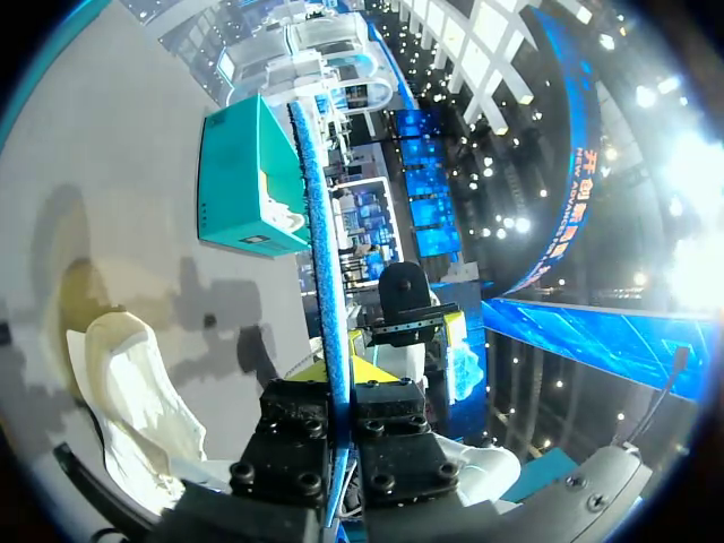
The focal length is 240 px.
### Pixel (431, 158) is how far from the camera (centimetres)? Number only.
648.9

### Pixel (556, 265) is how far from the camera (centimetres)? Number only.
362.5

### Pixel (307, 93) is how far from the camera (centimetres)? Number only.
410.0

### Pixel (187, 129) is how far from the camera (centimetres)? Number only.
32.0

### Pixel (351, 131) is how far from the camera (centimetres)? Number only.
640.0

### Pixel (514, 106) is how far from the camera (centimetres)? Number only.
365.1

